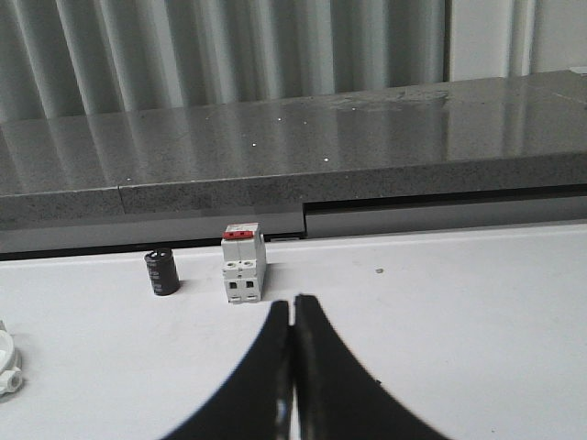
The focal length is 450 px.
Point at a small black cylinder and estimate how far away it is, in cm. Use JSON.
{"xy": [160, 261], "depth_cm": 49.1}
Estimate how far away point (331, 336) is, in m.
0.092
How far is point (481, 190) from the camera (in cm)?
53.6
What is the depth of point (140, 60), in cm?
107.8
